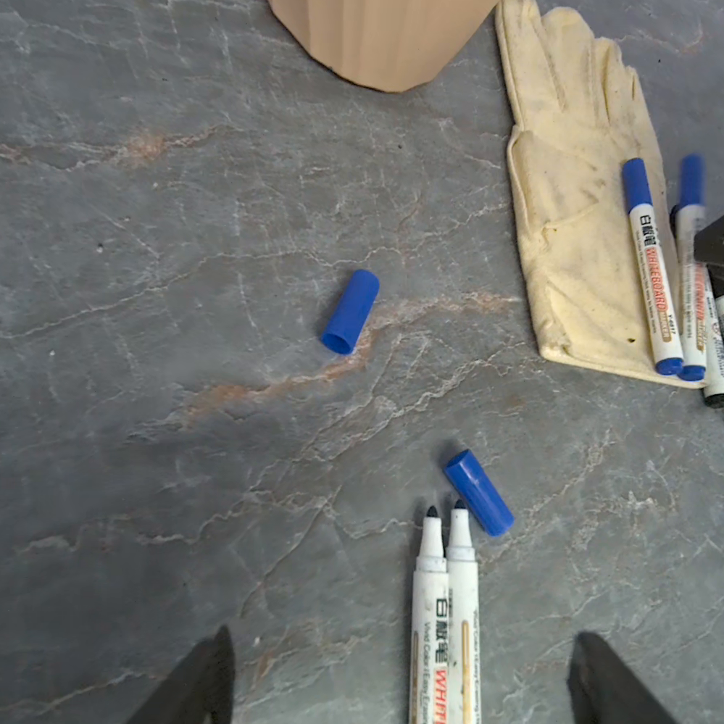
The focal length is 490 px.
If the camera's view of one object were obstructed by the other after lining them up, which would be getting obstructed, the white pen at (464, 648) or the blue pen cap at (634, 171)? the blue pen cap
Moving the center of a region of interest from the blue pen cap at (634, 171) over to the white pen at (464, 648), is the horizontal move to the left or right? left
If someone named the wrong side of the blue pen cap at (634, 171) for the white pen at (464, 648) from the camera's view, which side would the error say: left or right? right
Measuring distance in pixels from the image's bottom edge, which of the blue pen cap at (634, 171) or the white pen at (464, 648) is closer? the white pen
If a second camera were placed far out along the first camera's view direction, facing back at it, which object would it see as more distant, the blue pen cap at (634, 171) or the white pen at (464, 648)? the white pen
